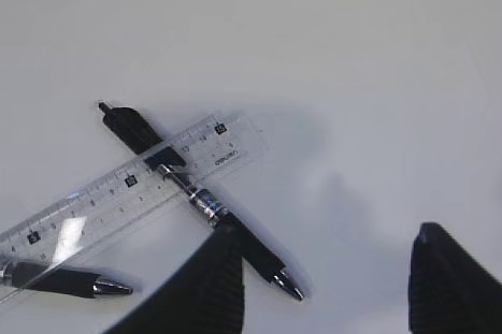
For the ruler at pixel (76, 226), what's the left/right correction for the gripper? It comes to 5 in left.
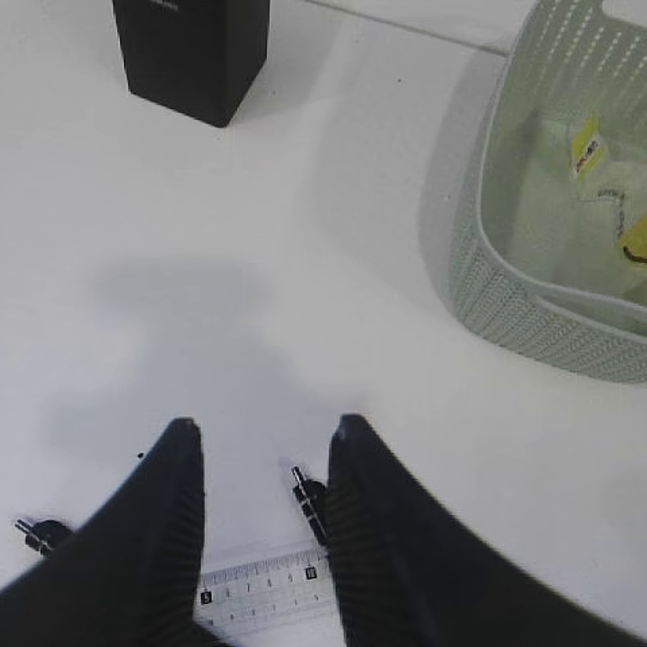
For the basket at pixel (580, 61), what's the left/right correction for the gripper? It comes to 8 in right.
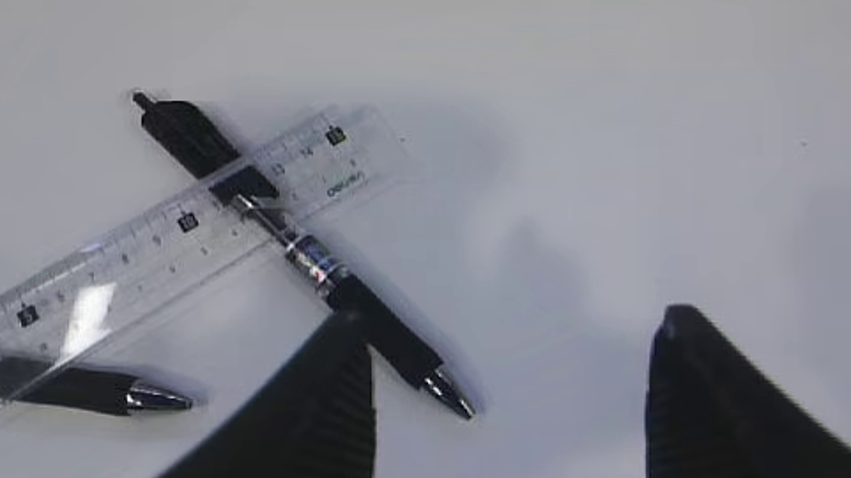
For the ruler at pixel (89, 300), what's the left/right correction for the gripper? It comes to 5 in left.
